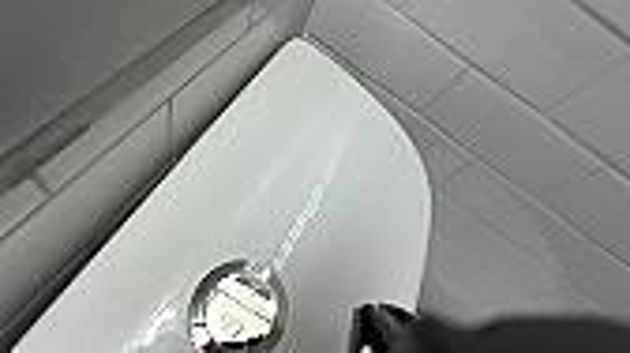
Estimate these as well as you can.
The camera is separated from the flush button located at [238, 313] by 8 inches.
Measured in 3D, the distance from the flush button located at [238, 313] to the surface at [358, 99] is 8 inches.
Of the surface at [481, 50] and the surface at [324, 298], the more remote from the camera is the surface at [481, 50].
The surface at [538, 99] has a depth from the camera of 12 inches.
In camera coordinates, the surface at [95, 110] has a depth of 6 inches.
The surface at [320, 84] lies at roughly 12 inches from the camera.
